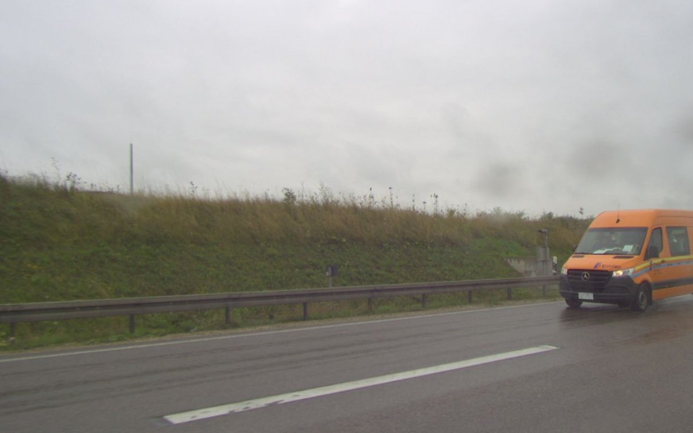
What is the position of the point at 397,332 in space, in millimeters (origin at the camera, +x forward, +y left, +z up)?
(9907, -903, -1966)

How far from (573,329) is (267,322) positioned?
6.56 metres

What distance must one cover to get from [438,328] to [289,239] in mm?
8801

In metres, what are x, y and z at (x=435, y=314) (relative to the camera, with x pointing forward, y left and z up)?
(12.61, -2.01, -2.12)

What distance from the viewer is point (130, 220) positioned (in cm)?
1599

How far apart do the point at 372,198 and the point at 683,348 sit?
16219mm

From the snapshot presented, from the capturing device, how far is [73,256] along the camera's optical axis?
1403 centimetres

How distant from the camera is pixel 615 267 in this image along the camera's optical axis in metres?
13.4

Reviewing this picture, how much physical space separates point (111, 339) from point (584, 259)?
11026mm

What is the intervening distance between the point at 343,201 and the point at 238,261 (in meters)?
6.98

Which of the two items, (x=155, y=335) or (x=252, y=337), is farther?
(x=155, y=335)

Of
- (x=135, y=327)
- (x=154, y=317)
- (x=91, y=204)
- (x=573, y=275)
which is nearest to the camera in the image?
(x=135, y=327)

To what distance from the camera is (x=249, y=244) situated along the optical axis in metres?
17.5

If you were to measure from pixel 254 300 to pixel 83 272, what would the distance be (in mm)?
4492

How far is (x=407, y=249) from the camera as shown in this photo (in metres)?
21.1

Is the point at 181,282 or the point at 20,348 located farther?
the point at 181,282

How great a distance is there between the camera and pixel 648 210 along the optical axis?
14634 millimetres

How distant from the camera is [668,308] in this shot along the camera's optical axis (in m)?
13.9

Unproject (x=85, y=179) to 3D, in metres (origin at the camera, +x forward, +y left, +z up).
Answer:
(19.43, 8.67, 1.17)

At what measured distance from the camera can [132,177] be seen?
58.8 ft

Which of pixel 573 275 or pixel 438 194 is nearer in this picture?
pixel 573 275

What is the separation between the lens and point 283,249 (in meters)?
17.8

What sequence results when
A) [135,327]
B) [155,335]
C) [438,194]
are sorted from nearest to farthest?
1. [155,335]
2. [135,327]
3. [438,194]
